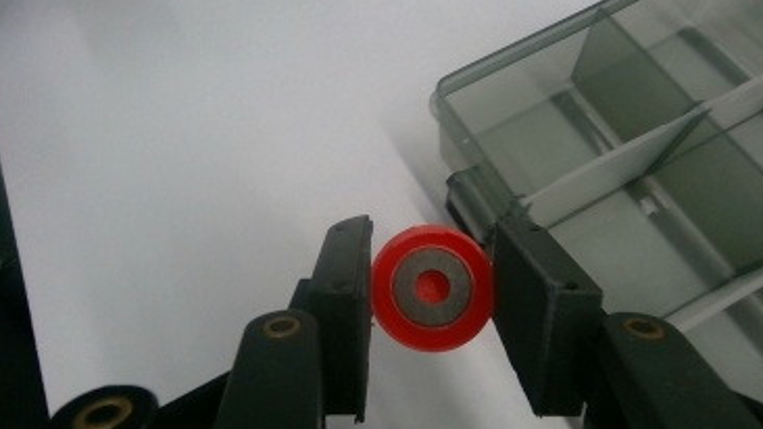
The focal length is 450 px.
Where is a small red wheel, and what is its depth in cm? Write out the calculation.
Pixel: (432, 273)
Edge pixels: (432, 225), (432, 350)
Size in the image = 350 - 225 = 125 px
Physical size ≈ 2.4 cm
Depth = focal length * physical size / size in the image = 450 * 2.4 / 125 = 8.6 cm
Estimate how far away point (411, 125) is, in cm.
18.8
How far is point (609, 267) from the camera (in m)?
0.159
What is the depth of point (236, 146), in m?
0.192
